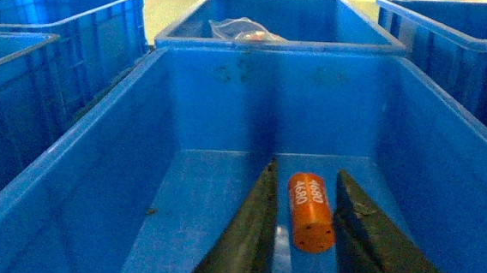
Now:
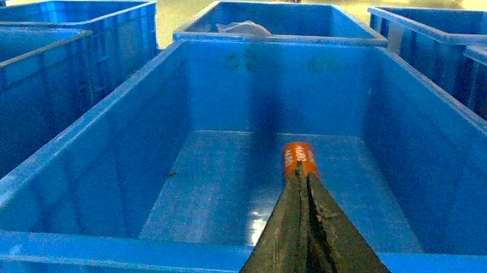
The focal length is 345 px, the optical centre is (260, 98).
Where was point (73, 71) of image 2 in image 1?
[36, 85]
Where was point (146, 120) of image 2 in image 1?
[111, 162]
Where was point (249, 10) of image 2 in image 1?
[246, 3]
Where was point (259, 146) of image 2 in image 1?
[255, 171]
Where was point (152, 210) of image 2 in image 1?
[124, 264]
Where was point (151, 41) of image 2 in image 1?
[139, 37]
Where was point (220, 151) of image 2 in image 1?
[210, 178]
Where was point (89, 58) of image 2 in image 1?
[58, 67]
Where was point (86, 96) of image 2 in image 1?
[55, 111]
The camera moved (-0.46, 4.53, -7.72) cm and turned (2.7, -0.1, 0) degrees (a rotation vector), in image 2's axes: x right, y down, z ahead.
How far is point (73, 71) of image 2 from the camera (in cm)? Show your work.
Same point in image 1: (36, 85)
Lens distortion: small
Without the rotation = (36, 85) rotated by (-2.7, 0.1, 0) degrees = (37, 101)
Disparity in x = 37 - 73 = -36 px
Pixels from centre = 37 - 260 = -223 px
Depth = (focal length * move right - pixels from centre * move ahead) / disparity = (345 * (-0.46) - (-223) * (-7.72)) / (-36) = (-158.7 - 1721.56) / (-36) = -1880.26 / (-36) = 52.2 cm
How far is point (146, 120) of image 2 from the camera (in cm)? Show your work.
Same point in image 1: (111, 162)
Lens distortion: small
Without the rotation = (111, 162) rotated by (-2.7, 0.1, 0) degrees = (110, 179)
Disparity in y = 179 - 120 = 59 px
Pixels from centre = 179 - 98 = 81 px
Depth = (focal length * move down - pixels from centre * move ahead) / disparity = (345 * 4.53 - 81 * (-7.72)) / 59 = (1562.85 - (-625.32)) / 59 = 2188.17 / 59 = 37.1 cm
